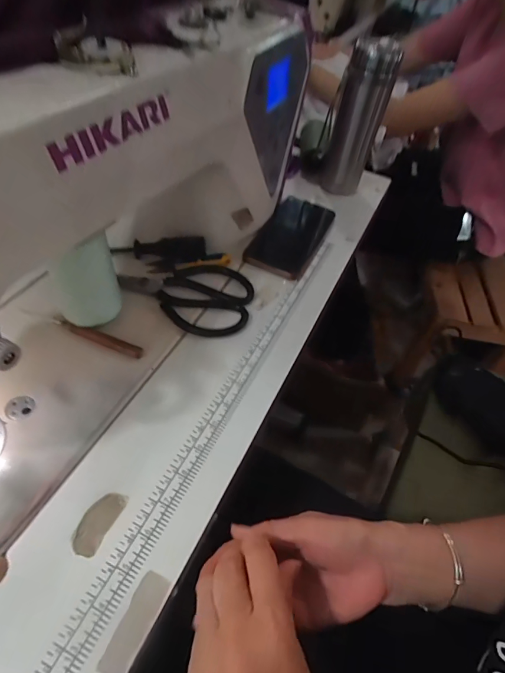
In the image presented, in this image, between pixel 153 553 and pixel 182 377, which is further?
pixel 182 377

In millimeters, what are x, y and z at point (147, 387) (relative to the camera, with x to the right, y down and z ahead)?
(-98, 47, 373)

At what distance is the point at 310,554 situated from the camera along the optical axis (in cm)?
28.9

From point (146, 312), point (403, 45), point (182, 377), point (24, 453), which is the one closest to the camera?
point (24, 453)

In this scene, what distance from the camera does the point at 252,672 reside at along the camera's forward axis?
0.680 feet

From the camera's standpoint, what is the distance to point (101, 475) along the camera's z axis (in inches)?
12.59

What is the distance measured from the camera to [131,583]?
27.8 centimetres

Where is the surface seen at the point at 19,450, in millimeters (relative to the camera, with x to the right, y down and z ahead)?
(-187, 92, 322)

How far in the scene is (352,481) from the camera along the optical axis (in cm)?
105.9

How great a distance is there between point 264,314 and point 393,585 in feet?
0.906

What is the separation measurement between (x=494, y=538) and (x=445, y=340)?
25.39 inches

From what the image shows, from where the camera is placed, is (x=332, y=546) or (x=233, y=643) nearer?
(x=233, y=643)

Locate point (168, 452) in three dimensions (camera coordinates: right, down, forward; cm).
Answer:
(-7.1, 9.8, 33.9)

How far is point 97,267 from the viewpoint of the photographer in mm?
360

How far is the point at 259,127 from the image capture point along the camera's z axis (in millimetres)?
419

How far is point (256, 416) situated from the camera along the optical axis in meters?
0.369

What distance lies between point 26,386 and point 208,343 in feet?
0.559

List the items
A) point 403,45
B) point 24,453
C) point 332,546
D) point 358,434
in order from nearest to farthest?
point 332,546 < point 24,453 < point 403,45 < point 358,434

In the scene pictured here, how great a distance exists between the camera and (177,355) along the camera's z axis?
400 millimetres

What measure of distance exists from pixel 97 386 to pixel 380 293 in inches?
50.76

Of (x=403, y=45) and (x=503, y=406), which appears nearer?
(x=503, y=406)

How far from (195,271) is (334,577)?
0.332 metres

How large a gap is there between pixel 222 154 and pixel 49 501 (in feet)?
1.147
